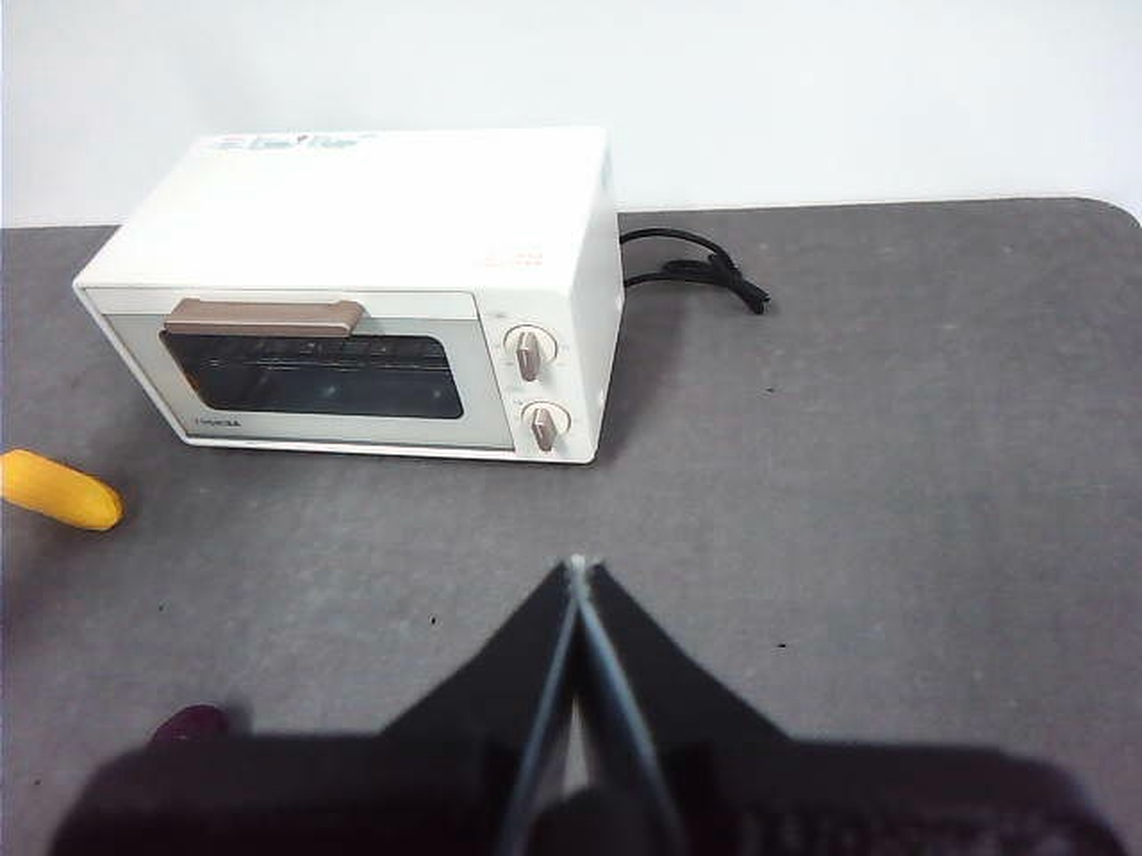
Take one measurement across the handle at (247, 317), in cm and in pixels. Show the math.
Actual size ≈ 13.5 cm
Edge pixels: (168, 316), (359, 320)
Apparent size = √((359 − 168)² + (320 − 316)²) = 191 px
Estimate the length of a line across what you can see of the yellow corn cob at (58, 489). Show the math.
Actual size ≈ 3.9 cm
Edge pixels: (49, 514), (68, 467)
Apparent size = √((68 − 49)² + (514 − 467)²) = 51 px
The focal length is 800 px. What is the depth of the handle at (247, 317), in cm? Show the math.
Depth = focal length × actual size ÷ apparent size = 800 × 13.5 ÷ 191 = 56.5 cm
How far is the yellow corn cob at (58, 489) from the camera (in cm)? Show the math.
Depth = focal length × actual size ÷ apparent size = 800 × 3.9 ÷ 51 = 61.2 cm
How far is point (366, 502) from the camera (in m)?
0.664
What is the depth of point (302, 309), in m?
0.539
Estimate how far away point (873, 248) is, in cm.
83.1
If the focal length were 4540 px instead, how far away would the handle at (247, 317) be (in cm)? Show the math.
Depth = focal length × actual size ÷ apparent size = 4540 × 13.5 ÷ 191 = 320.9 cm
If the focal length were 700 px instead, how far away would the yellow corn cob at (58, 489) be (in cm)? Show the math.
Depth = focal length × actual size ÷ apparent size = 700 × 3.9 ÷ 51 = 53.5 cm
